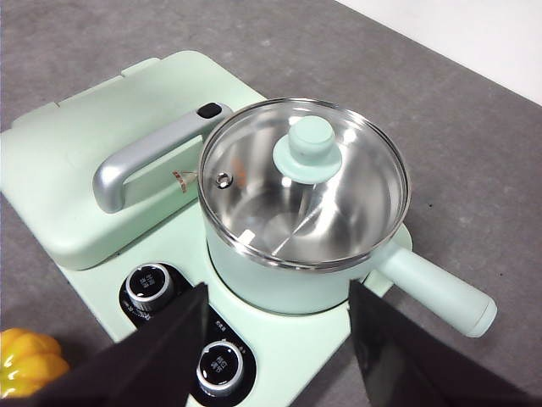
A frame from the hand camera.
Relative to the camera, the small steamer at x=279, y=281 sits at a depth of 260 mm.
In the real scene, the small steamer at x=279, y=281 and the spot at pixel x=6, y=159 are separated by 273 mm, point to point.
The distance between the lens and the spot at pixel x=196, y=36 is 639 mm.
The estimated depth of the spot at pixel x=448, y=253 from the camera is 421 mm.
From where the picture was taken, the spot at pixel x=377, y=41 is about 665 mm away.
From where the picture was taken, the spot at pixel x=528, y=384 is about 345 mm away.
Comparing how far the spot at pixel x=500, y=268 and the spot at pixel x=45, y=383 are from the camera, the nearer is the spot at pixel x=45, y=383.
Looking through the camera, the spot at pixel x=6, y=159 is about 342 mm away.
